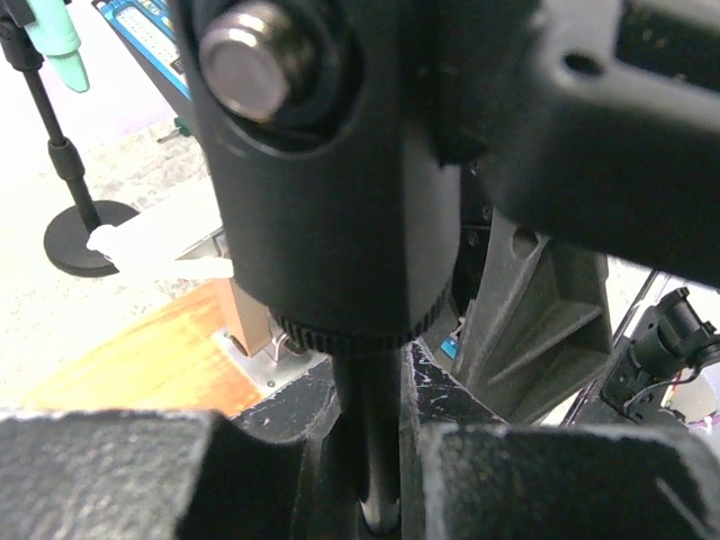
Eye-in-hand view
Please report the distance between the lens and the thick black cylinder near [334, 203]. 0.060 metres.
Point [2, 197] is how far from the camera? 0.632 metres.
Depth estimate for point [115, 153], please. 0.703 metres.
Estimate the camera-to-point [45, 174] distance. 0.663 metres.
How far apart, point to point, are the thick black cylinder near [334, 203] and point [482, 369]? 0.102 metres.
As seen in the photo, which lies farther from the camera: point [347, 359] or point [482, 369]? Point [482, 369].
